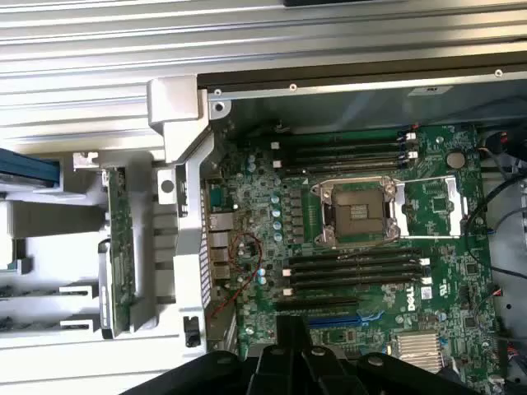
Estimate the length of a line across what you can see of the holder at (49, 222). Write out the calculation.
Real span ≈ 2.8 cm
Edges: (52, 204), (52, 235)
Apparent span = 235 - 204 = 31 px
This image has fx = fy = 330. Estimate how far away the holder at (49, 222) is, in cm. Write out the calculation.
Distance from the camera = focal length * real span / apparent span = 330 * 2.8 / 31 = 29.8 cm
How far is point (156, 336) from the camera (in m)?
0.373
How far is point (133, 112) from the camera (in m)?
0.389
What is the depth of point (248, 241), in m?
0.360
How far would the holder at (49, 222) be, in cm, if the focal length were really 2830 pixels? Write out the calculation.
Distance from the camera = focal length * real span / apparent span = 2830 * 2.8 / 31 = 255.6 cm
